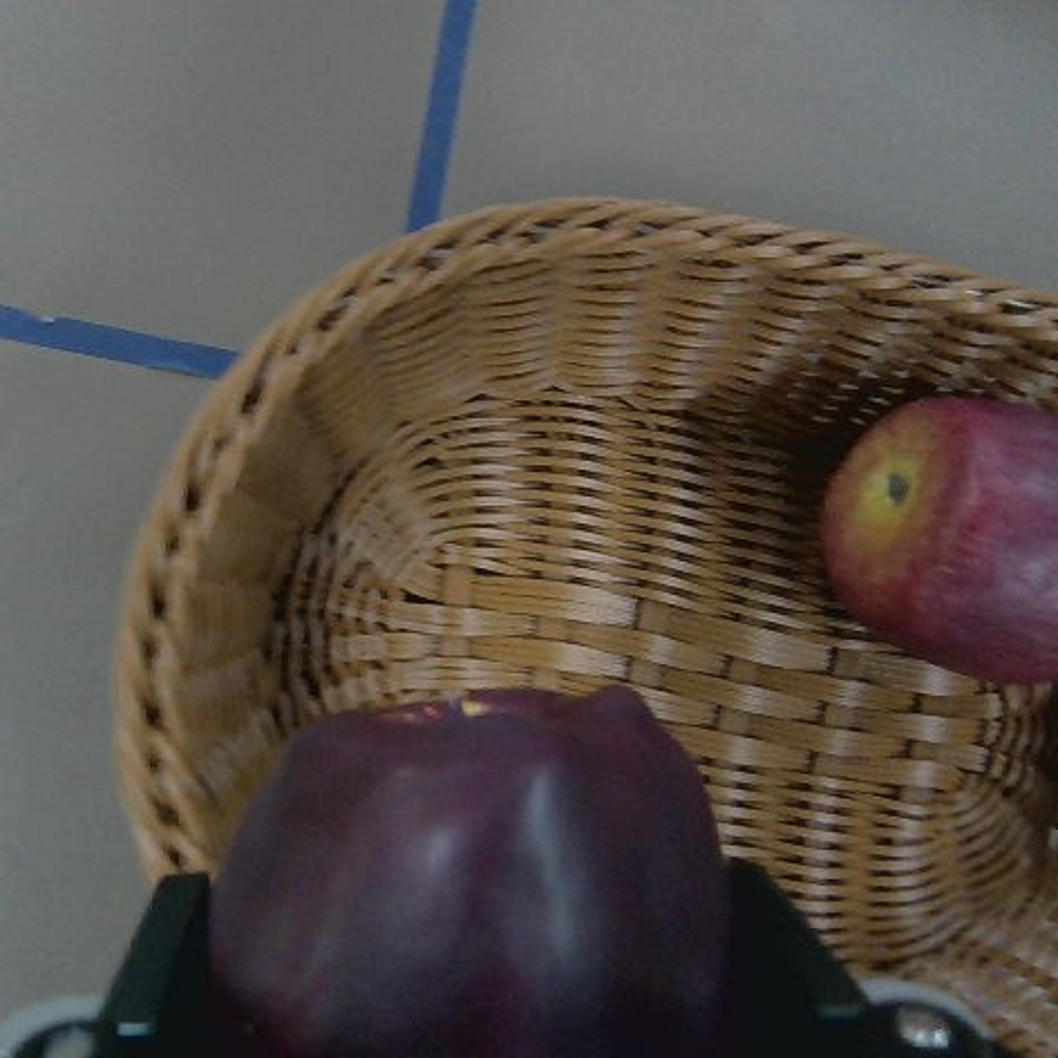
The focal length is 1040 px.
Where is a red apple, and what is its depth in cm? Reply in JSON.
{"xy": [960, 502], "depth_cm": 26.5}
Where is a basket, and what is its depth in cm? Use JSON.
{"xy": [533, 448], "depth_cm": 31.9}
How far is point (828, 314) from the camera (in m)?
0.29
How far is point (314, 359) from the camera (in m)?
0.26
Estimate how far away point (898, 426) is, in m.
0.29
